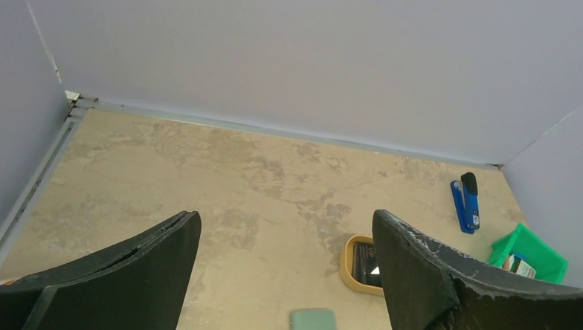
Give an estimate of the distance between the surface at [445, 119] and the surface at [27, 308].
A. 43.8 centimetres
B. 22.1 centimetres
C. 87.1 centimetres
C
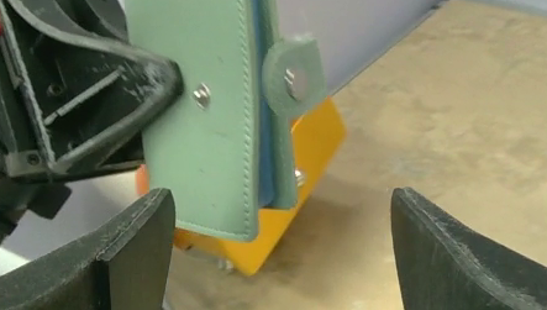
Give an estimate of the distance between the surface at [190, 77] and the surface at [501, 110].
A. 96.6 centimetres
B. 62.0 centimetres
B
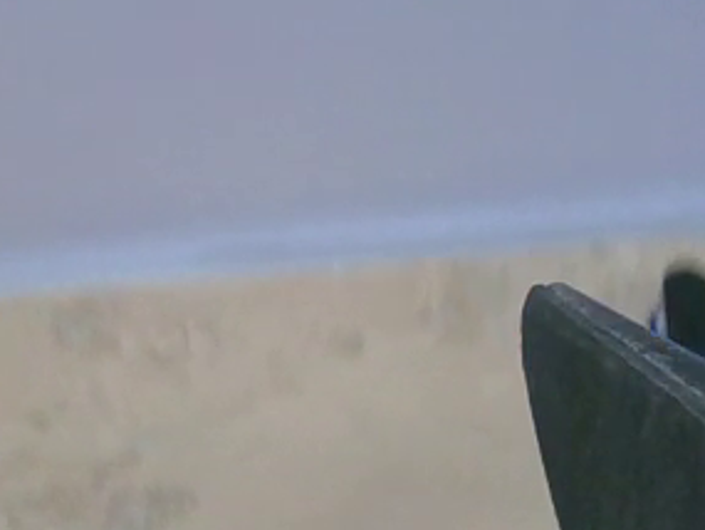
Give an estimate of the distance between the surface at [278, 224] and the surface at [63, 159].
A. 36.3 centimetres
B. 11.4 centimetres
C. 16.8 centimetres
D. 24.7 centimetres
C
